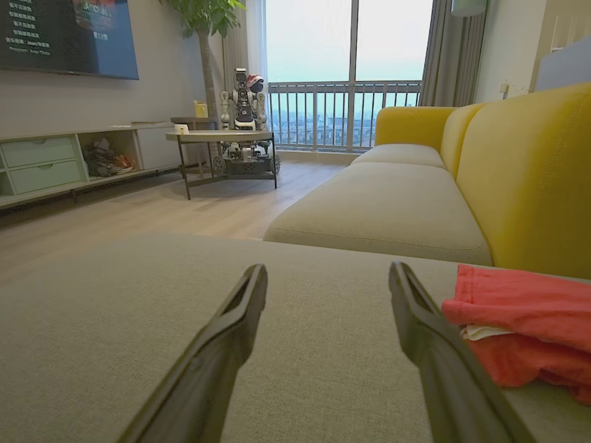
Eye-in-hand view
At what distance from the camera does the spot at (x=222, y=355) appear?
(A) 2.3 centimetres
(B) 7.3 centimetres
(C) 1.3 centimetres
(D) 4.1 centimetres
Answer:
(B)
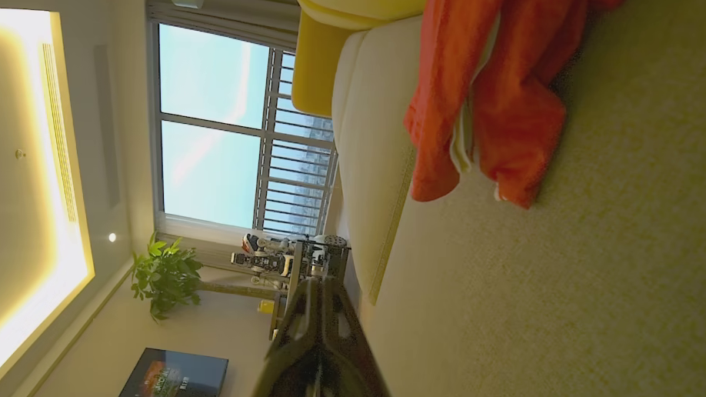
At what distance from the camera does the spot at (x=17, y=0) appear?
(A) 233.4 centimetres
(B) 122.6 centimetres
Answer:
(A)
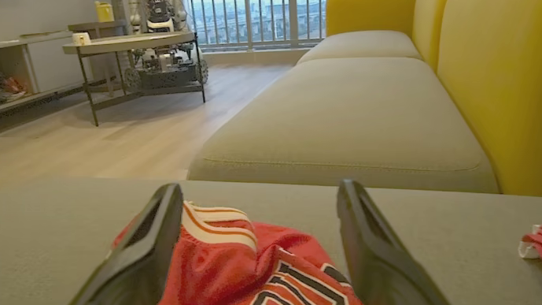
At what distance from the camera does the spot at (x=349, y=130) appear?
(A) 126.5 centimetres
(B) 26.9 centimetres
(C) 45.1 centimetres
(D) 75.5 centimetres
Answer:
(D)
